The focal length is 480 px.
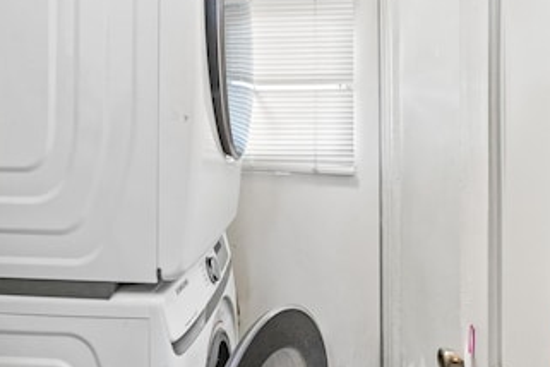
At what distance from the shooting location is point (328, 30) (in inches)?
79.4

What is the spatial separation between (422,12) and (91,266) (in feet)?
4.01

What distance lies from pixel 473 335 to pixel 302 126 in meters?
1.29

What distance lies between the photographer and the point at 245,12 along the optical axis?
123 cm

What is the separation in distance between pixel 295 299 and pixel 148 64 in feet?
5.02

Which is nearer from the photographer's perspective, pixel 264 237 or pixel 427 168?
pixel 427 168

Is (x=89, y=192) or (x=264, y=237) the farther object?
(x=264, y=237)

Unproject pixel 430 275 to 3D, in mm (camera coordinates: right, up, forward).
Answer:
(462, -267, 1457)

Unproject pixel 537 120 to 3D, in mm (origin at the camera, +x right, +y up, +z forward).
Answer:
(368, 90, 675)

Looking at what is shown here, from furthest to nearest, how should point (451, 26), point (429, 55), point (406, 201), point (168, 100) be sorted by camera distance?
point (406, 201) → point (429, 55) → point (451, 26) → point (168, 100)

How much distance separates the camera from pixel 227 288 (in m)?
1.25

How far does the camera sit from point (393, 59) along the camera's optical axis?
75.3 inches

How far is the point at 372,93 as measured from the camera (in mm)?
2021

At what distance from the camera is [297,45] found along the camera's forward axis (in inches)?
79.7

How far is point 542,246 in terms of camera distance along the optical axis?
0.68 m

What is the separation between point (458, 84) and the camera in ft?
3.65

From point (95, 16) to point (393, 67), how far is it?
138 cm

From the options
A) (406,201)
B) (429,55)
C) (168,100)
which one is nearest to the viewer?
(168,100)

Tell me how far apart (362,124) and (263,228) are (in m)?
0.62

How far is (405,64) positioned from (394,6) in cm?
28

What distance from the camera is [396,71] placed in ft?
6.26

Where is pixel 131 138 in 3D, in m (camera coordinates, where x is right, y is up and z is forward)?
(-0.25, 0.08, 0.81)

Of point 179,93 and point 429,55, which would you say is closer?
point 179,93
